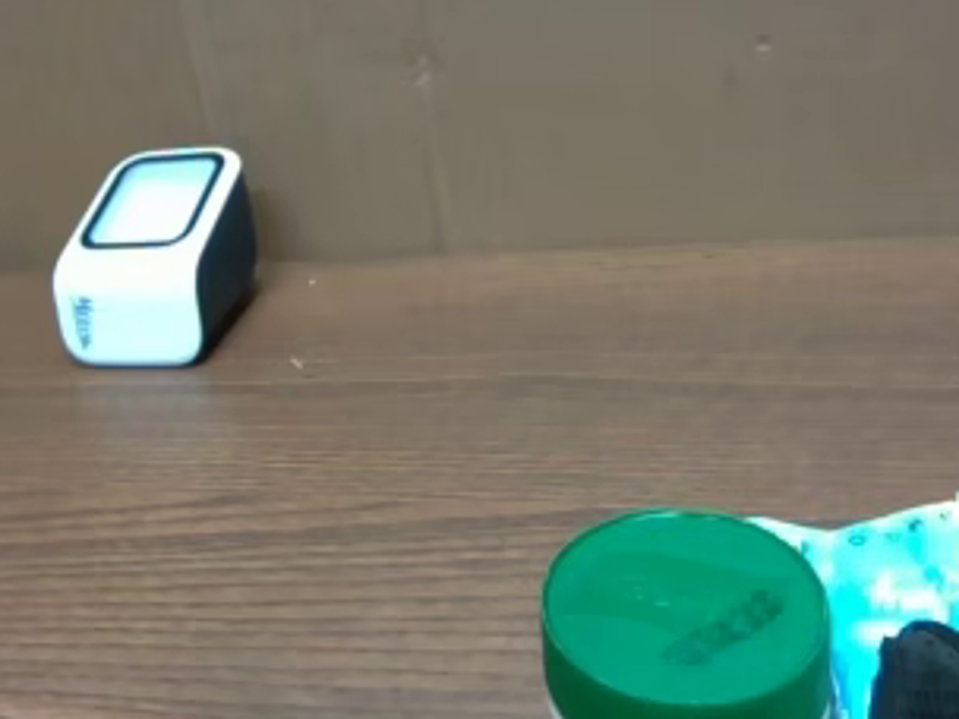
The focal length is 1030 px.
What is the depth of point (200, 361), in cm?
56.9
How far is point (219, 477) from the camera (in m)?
0.462
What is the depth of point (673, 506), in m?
0.395
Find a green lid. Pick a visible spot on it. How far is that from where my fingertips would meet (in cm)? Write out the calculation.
Where the fingertips would meet: pixel (386, 671), depth ≈ 9.5 cm
Green lid: pixel (689, 629), depth ≈ 23.0 cm
Ahead = object depth − fingertip depth = 23.0 − 9.5 = 13.5 cm
Right of the fingertips ≈ 6.8 cm
Down from the fingertips ≈ 4.0 cm
Total distance = √(ahead² + right² + down²) = √(13.5² + 6.8² + 4.0²) = 15.6 cm
